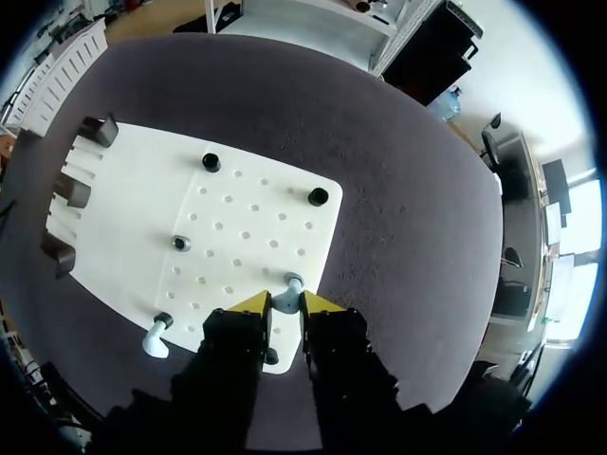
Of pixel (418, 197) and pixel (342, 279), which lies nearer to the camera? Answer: pixel (342, 279)
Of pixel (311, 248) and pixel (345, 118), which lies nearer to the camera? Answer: pixel (311, 248)
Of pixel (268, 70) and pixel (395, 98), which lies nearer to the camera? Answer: pixel (268, 70)
